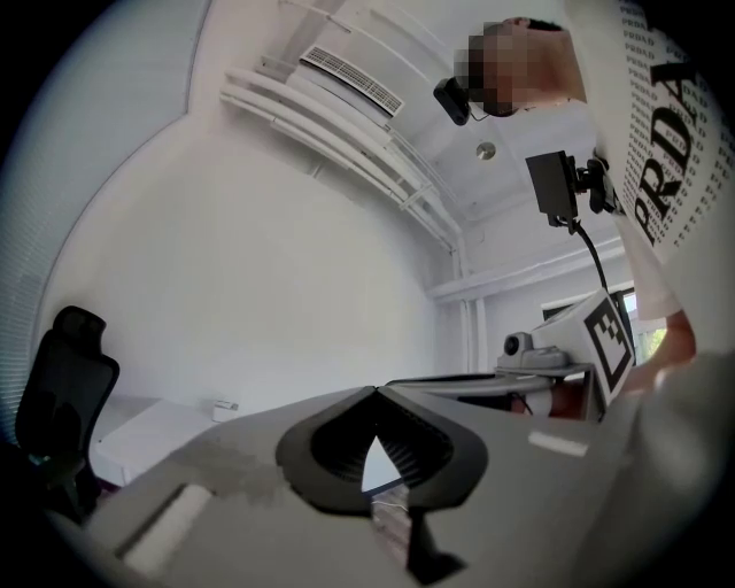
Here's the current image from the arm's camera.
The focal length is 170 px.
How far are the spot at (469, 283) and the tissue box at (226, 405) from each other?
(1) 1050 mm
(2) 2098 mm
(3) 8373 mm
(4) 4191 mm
(2)
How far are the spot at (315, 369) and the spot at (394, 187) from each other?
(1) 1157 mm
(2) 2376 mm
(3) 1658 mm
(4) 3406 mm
(3)
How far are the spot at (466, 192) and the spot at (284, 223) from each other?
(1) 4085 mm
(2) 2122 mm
(2)
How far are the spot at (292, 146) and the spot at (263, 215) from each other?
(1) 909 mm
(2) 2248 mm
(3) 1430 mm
(1)
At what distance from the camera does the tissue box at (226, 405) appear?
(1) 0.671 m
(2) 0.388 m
(1)
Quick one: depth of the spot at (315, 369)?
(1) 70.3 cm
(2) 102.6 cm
(2)
